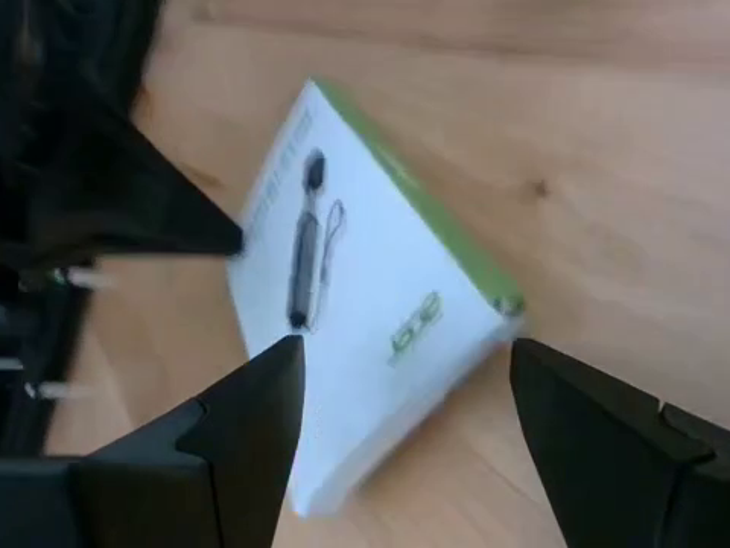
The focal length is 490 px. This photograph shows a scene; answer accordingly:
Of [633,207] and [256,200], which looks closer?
[633,207]

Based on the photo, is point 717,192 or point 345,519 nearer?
point 717,192

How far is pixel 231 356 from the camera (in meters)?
0.206

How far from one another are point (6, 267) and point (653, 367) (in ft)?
0.634

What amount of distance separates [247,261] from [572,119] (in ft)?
0.438

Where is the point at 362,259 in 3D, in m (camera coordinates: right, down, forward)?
(-0.001, -0.004, 0.148)

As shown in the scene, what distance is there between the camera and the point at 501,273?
0.399 ft

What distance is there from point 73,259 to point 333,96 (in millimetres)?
112

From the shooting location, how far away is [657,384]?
96 millimetres

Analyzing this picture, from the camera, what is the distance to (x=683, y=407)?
9.2cm

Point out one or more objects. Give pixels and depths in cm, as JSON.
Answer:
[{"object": "box", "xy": [362, 289], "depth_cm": 14.5}]

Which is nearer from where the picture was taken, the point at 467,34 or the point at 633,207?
the point at 633,207

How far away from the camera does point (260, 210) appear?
20.0 cm

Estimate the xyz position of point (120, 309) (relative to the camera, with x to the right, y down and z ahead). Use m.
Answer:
(-0.155, 0.023, 0.307)

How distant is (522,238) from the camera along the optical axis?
120 millimetres

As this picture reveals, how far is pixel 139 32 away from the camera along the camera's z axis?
36.0 cm

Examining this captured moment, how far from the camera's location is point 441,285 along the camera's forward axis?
123mm

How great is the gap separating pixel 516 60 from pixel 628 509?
10.6 cm
